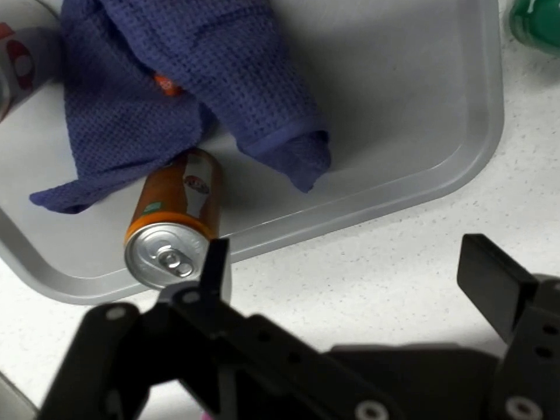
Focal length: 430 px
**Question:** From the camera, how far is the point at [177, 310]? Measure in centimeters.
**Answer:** About 10.7 centimeters.

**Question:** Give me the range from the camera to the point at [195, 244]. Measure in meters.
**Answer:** It's roughly 0.250 meters from the lens.

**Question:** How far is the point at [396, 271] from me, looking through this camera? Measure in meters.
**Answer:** Approximately 0.419 meters.

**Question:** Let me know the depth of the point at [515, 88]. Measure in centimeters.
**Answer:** 32.7 centimeters from the camera.

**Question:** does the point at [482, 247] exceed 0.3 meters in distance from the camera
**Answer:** No

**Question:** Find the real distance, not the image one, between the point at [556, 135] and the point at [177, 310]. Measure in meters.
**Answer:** Looks like 0.360 meters.

